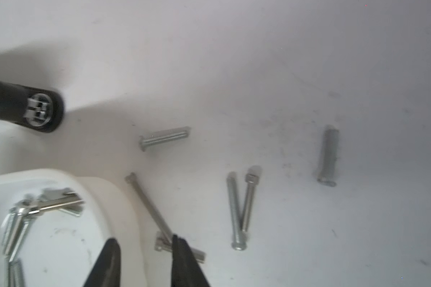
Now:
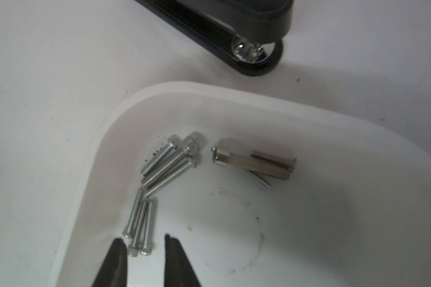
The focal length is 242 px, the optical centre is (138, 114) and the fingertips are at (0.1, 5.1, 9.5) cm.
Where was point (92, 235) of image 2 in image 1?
out of view
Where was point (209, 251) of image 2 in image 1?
[61, 282]
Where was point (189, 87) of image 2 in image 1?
out of view
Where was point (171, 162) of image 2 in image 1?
[16, 227]
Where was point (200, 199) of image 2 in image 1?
[45, 244]
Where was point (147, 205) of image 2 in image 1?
[11, 268]
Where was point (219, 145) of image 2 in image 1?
[41, 197]
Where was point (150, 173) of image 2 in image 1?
[8, 242]
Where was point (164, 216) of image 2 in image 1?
[28, 270]
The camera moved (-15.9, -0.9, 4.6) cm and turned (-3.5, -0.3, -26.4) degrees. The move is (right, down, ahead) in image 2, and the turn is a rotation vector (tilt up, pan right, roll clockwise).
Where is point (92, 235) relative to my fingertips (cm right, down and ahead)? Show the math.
Same point in image 1: out of view, so can't triangulate
Depth by eye ≈ 15.1 cm
Right of the camera ≈ -2.9 cm
Down from the camera ≈ 7.0 cm
From the fingertips = (right, down, depth) - fingertips = (-2.9, 7.0, 15.1) - (0.1, 5.1, 9.5) = (-3.0, 1.9, 5.6) cm
Would closing now pinch that exact spot? no
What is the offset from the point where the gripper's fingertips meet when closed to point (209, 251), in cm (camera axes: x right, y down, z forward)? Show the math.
Same point in image 1: (61, 282)
Lens distortion: small
Corrected for the turn = (61, 282) rotated by (3.5, 0.3, 26.4) degrees = (4, 212)
Shift in x = 4 - 209 = -205 px
Pixels from centre = 4 - 138 = -134 px
Depth = (focal length × move right - pixels from centre × move ahead) / shift = (242 × (-15.9) - (-134) × 4.6) / (-205) = (-3847.8 - (-616.4)) / (-205) = -3231.4 / (-205) = 15.8 cm
Right of the camera ≈ 4.6 cm
Down from the camera ≈ 8.4 cm
From the fingertips = (right, down, depth) - fingertips = (4.6, 8.4, 15.8) - (0.1, 5.1, 9.5) = (4.5, 3.3, 6.3) cm
Would closing now pinch that exact spot? no
